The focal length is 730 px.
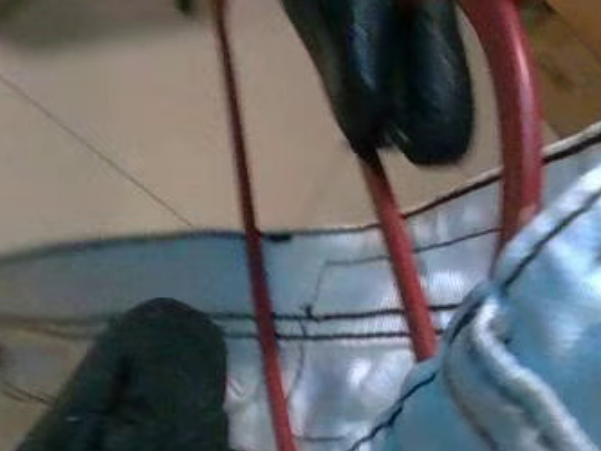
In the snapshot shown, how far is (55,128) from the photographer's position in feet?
3.139

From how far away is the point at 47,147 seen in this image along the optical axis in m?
0.949

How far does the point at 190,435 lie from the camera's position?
8.0cm

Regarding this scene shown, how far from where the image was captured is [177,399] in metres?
0.083

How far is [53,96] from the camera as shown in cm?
96.6

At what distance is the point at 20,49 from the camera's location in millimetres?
975
